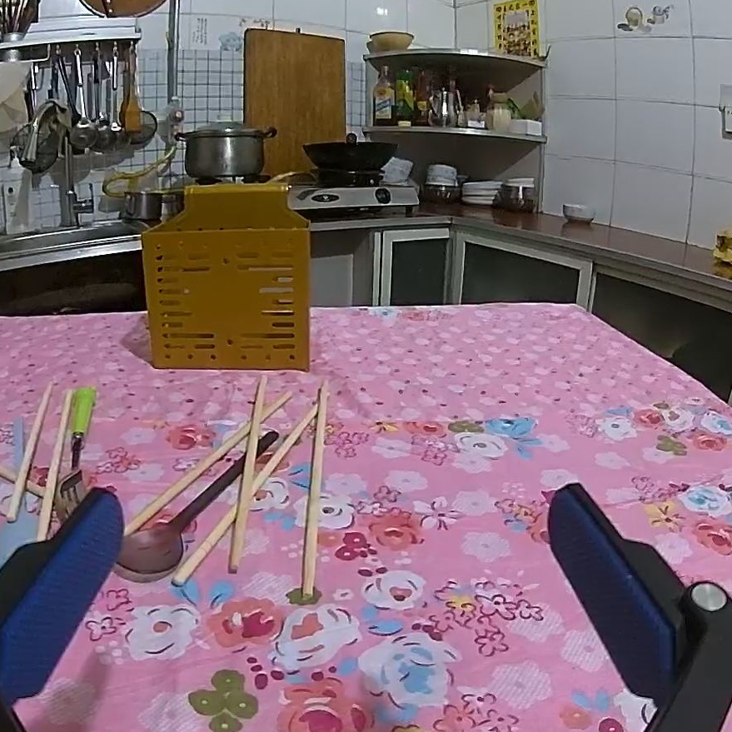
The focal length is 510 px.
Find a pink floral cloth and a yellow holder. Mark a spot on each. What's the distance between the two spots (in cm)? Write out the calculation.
Pink floral cloth: pixel (445, 714), depth: about 15.4 cm
Yellow holder: pixel (227, 266), depth: about 43.9 cm
Gap in the image plane: about 24.5 cm
Depth gap = 43.9 - 15.4 = 28.5 cm
Distance = sqrt(gap in the image plane^2 + depth gap^2) = sqrt(24.5^2 + 28.5^2) = 37.6 cm
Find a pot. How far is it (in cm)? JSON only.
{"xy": [227, 150], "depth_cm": 138.7}
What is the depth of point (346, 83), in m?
1.905
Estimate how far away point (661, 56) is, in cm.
131.2
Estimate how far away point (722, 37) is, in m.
1.085
